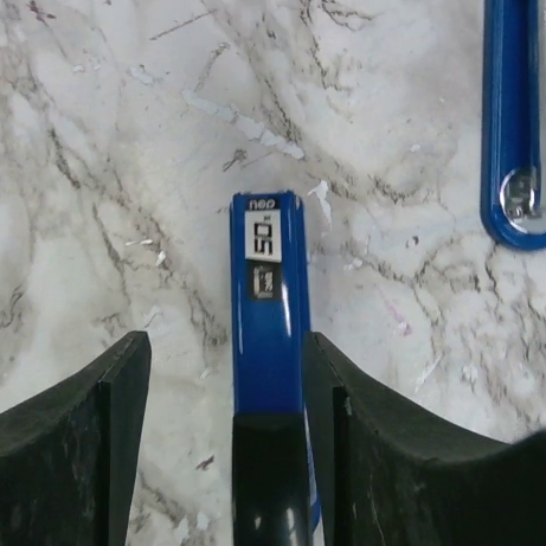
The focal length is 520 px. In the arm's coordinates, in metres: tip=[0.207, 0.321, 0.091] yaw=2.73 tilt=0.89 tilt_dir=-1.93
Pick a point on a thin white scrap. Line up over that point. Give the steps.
Thin white scrap: pixel (249, 126)
Where the gripper would land: (240, 331)
Offset right in the image ~ 0.000 m
Offset up in the image ~ 0.086 m
Image right, in the arm's axes = (cos(yaw), sin(yaw)) = (cos(2.73), sin(2.73)) = (-0.916, 0.400)
Image up, in the arm's axes = (-sin(yaw), cos(yaw)) = (-0.400, -0.916)
Move = offset right * image right + offset up * image up = 0.000 * (-0.916, 0.400) + 0.086 * (-0.400, -0.916) = (-0.034, -0.079) m
Goal = tip + move = (0.207, 0.321) + (-0.034, -0.079) = (0.173, 0.242) m
Distance to move = sqrt((-0.034)**2 + (-0.079)**2) = 0.086 m
Lined up before the move (within 0.02 m)? 0.086 >= 0.02, so no
